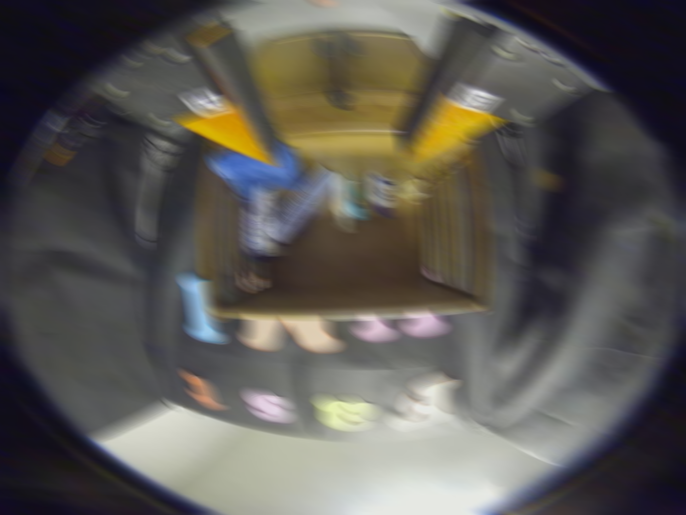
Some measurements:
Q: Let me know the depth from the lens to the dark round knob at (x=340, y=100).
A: 35.4 centimetres.
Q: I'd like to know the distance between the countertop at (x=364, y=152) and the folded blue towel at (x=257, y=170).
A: 24.4 centimetres.
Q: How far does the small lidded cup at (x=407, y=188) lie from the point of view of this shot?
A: 63.4 centimetres.
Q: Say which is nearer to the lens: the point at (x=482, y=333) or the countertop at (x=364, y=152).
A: The countertop at (x=364, y=152).
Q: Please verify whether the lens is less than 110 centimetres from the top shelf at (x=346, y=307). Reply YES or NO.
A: YES.
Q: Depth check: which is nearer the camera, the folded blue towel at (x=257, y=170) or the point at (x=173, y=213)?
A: The folded blue towel at (x=257, y=170).
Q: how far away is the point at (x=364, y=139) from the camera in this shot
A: 41.4 centimetres.
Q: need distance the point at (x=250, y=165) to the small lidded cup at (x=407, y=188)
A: 43.9 centimetres.
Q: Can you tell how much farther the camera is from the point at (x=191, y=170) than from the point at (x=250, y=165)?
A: 42.9 centimetres.
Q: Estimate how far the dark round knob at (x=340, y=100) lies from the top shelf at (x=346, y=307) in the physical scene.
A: 46.9 centimetres.
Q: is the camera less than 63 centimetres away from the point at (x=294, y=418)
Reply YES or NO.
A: NO.
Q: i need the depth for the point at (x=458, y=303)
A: 41.9 centimetres.
